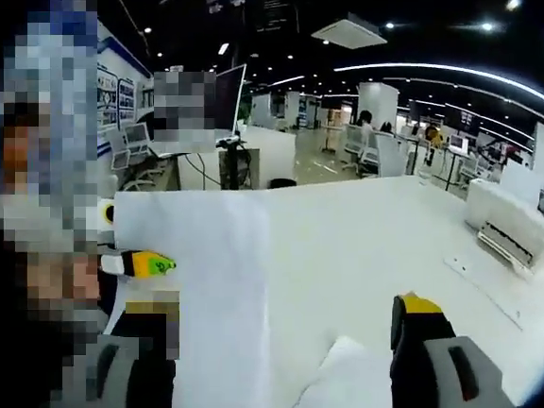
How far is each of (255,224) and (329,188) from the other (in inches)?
18.78

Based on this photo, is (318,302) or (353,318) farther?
(318,302)

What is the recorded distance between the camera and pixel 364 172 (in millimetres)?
3239

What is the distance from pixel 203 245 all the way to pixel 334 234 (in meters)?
0.278

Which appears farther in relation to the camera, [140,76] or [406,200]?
[140,76]

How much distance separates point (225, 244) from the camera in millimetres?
187

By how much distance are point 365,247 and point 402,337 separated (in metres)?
0.310

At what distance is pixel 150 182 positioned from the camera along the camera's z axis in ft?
8.907

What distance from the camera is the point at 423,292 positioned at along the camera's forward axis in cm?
22.6

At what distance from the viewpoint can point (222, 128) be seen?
62.8cm

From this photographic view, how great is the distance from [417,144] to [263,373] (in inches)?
146.24

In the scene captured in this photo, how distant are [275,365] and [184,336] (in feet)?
0.339

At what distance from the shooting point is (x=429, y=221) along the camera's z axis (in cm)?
42.9

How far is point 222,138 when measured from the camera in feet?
1.866

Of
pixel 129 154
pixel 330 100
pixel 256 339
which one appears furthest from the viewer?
pixel 330 100

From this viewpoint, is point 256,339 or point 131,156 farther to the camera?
point 131,156

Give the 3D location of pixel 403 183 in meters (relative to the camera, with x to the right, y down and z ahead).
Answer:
(0.567, -0.092, 0.722)

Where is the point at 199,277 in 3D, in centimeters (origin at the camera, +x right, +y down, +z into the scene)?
(-7.3, 7.2, 18.0)

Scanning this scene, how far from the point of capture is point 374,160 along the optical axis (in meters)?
2.714

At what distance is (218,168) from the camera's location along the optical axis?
1.784m

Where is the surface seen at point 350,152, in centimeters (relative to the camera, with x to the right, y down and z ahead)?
(145.7, -96.9, 341.4)

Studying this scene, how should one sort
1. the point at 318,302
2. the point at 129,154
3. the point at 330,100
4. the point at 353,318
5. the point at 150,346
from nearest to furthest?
the point at 150,346, the point at 353,318, the point at 318,302, the point at 129,154, the point at 330,100

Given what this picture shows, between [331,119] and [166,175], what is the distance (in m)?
4.259
